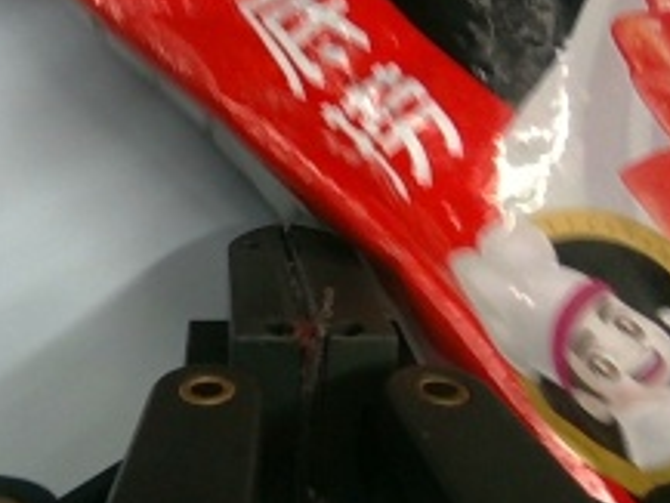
[request] What's the camera depth reading for the spot at (87, 84)? Spell it out.
[reply] eleven centimetres
[request] Let me know the depth of the spot at (294, 270). Spell it out.
[reply] nine centimetres
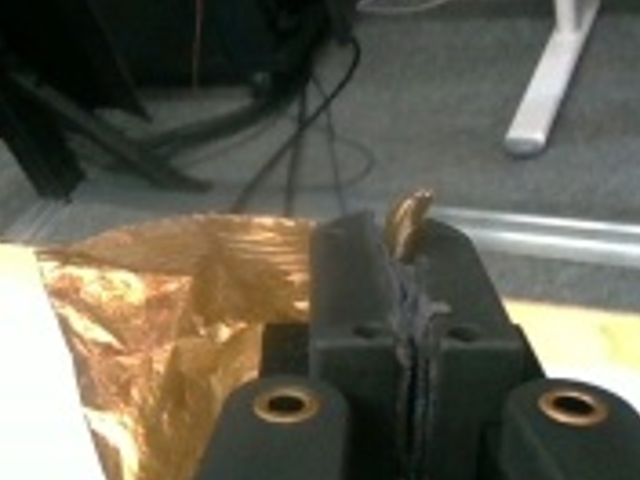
[request] What's the camera depth reading for the spot at (416, 263)? Spell it out.
[reply] ten centimetres
[request] Let me know the depth of the spot at (598, 420). Spell it out.
[reply] seven centimetres
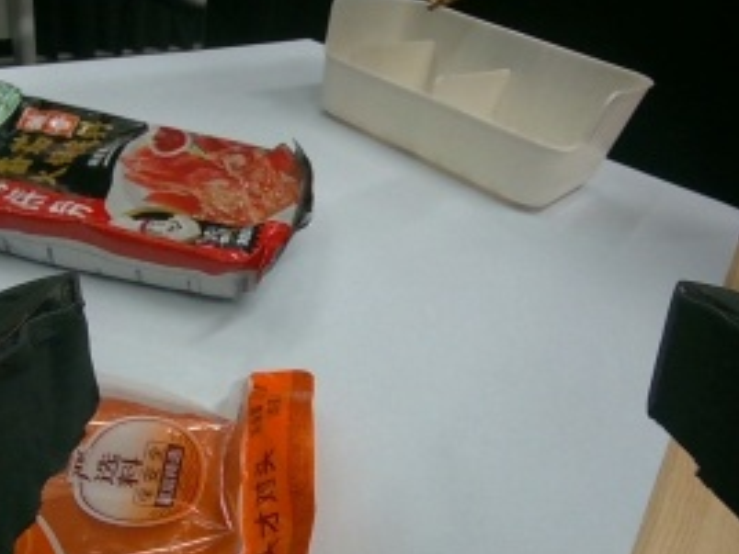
[request] What's the camera depth reading for the spot at (459, 70)? Spell it out.
[reply] fifty-six centimetres
[request] Let me know the depth of the spot at (437, 439). Spell it out.
[reply] twenty-three centimetres
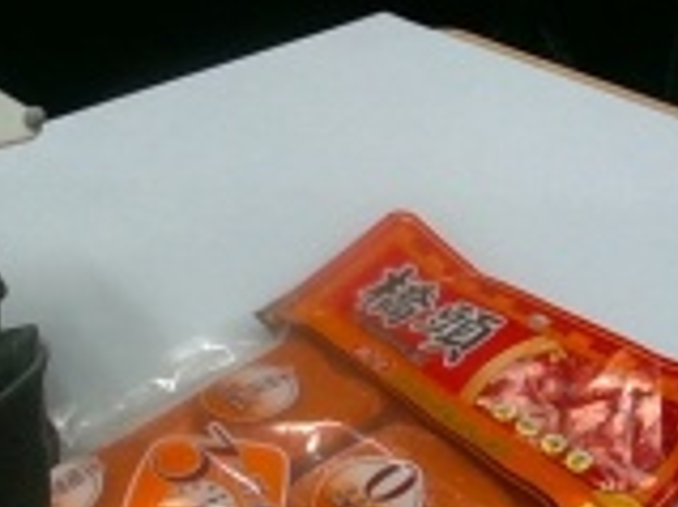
[request] What's the camera depth reading for the spot at (49, 31)? Spell it out.
[reply] one hundred twenty-seven centimetres
[request] Let me know the depth of the spot at (185, 232). Spell it out.
[reply] forty-eight centimetres
